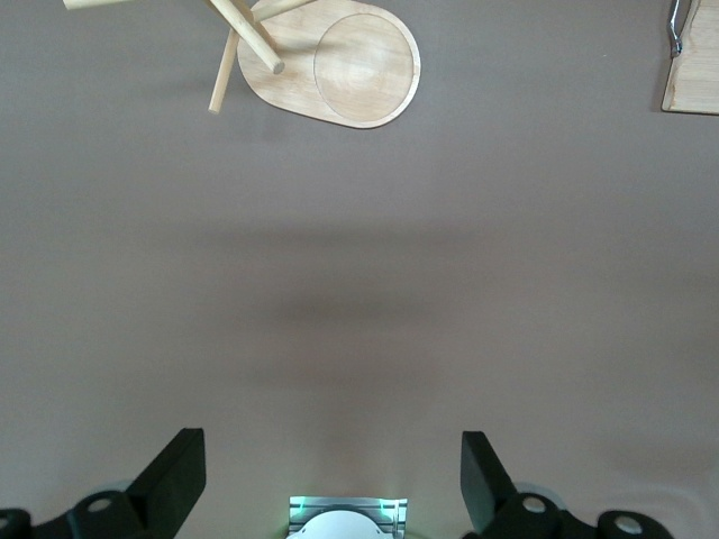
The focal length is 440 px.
**Depth estimate for the surface at (518, 280), please. Reply in plain English.**
Its depth is about 0.607 metres.

**From where this photo was taken, how far away is the surface at (107, 255)? Reply in plain English.**
Maybe 0.584 metres.

**How far is the surface at (448, 442) from where the picture was taken? Reply in plain English.**
Maybe 0.685 metres.

**Give the depth of the surface at (592, 229) relative to the camera. Reply in plain English.**
0.588 metres or so.

